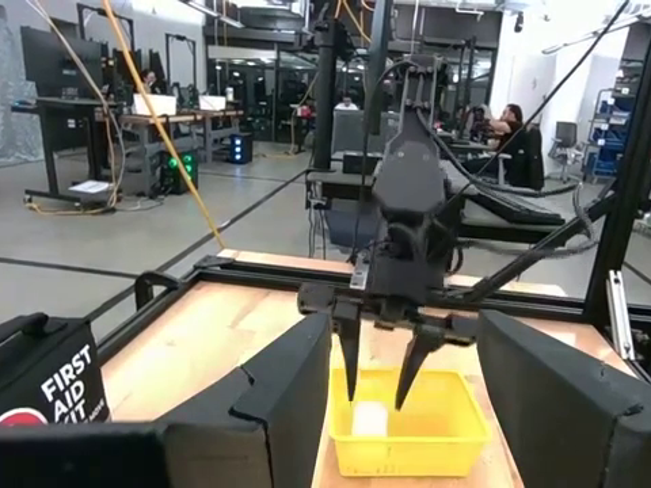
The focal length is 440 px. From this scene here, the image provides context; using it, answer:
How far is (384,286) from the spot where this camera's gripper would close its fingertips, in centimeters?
29.0

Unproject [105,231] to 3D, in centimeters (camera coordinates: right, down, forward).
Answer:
(-170.8, -10.0, 357.8)

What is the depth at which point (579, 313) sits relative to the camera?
2.444ft

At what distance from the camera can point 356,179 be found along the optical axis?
1.19m

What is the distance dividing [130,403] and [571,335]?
659mm

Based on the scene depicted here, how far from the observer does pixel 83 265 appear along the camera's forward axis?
2939mm

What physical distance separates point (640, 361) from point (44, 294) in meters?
2.78

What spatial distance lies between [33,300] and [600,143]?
5.30 meters

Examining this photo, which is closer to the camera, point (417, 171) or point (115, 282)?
point (417, 171)

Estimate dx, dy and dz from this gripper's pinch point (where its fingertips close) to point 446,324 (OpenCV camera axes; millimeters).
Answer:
(97, 57, 305)

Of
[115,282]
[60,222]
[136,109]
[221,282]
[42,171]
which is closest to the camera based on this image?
[221,282]

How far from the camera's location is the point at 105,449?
0.118 ft

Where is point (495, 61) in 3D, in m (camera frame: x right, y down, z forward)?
(1.890, -2.025, 4.719)

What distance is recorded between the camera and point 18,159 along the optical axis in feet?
16.56

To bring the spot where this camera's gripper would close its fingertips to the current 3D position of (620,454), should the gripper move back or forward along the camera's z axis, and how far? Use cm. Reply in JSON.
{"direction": "back", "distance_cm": 5.5}

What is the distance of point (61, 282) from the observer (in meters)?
2.69

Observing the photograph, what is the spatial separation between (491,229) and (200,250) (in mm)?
2559

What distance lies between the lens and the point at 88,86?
3.97 meters

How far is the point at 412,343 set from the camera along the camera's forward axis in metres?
0.41

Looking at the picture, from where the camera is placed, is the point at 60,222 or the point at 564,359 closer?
the point at 564,359

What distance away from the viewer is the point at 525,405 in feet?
0.26

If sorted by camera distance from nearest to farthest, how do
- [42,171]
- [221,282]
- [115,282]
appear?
1. [221,282]
2. [115,282]
3. [42,171]

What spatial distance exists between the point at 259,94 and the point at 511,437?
6.02m

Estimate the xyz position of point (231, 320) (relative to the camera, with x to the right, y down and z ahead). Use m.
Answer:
(-0.145, 0.119, 0.698)

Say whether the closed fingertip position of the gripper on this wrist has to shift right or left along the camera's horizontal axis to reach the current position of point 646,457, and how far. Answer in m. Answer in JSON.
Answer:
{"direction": "right", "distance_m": 0.019}

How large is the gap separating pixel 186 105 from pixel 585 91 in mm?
4492

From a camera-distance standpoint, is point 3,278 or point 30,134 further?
point 30,134
